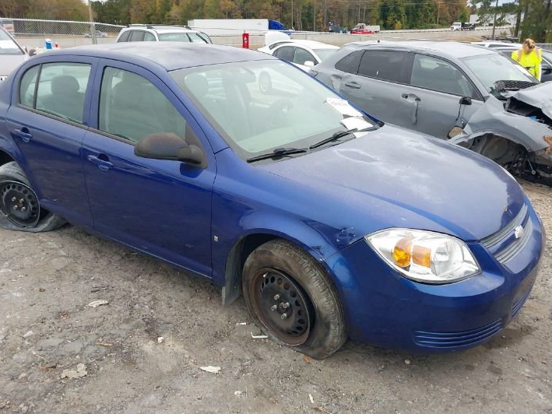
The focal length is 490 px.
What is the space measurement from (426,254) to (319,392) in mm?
980

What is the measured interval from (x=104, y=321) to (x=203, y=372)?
0.92 meters

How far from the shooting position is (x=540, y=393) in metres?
2.76

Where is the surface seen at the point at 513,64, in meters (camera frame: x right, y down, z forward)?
(3.47, -2.08, 7.31)

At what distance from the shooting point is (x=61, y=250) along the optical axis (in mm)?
4377

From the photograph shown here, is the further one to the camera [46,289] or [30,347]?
[46,289]

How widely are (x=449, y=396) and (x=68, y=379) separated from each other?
2.18 m

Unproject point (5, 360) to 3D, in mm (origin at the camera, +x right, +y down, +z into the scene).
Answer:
(-1668, 949, 2960)

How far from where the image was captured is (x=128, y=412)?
2.57m

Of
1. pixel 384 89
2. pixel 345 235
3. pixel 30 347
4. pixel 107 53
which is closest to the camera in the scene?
pixel 345 235

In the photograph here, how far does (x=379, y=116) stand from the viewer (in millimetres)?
7142

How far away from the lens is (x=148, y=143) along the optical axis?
3.00 m

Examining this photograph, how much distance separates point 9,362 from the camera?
2.94 meters

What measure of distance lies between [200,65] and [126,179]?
3.18 feet

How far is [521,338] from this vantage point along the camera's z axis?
324cm

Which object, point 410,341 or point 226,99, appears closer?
point 410,341

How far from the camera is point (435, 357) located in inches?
120

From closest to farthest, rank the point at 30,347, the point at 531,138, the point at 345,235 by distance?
the point at 345,235, the point at 30,347, the point at 531,138

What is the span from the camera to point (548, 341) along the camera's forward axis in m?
3.23

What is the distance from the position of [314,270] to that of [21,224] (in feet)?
11.0

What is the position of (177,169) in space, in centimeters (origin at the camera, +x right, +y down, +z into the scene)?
(-64, -24, 315)

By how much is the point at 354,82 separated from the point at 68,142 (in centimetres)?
484

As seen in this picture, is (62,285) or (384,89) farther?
(384,89)
